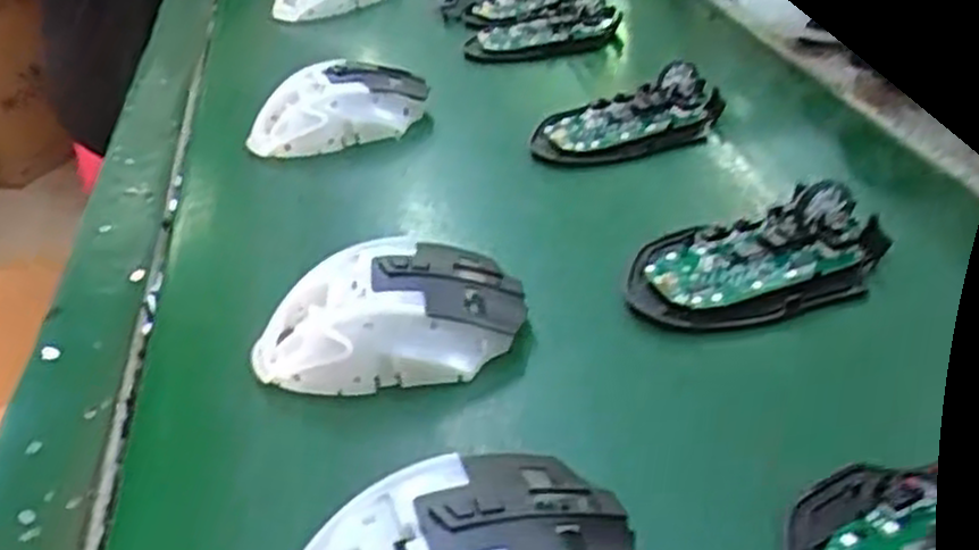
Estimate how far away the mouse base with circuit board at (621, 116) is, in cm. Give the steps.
Edges: (547, 162), (717, 87)
Real size ≈ 10.9 cm
Apparent size = √((717 − 547)² + (162 − 87)²) = 186 px
Focal length ≈ 900 px
Distance from the camera = focal length × real size / apparent size = 900 × 10.9 / 186 = 52.7 cm
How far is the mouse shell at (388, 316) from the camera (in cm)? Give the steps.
Edges: (251, 349), (527, 314)
Real size ≈ 11.8 cm
Apparent size = √((527 − 251)² + (349 − 314)²) = 278 px
Distance from the camera = focal length × real size / apparent size = 900 × 11.8 / 278 = 38.2 cm
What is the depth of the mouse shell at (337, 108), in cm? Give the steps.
Edges: (249, 131), (430, 89)
Real size ≈ 11.8 cm
Apparent size = √((430 − 249)² + (131 − 89)²) = 186 px
Distance from the camera = focal length × real size / apparent size = 900 × 11.8 / 186 = 57.1 cm
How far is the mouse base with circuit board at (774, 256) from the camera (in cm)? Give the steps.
Edges: (625, 300), (880, 225)
Real size ≈ 11.5 cm
Apparent size = √((880 − 625)² + (300 − 225)²) = 266 px
Distance from the camera = focal length × real size / apparent size = 900 × 11.5 / 266 = 38.9 cm
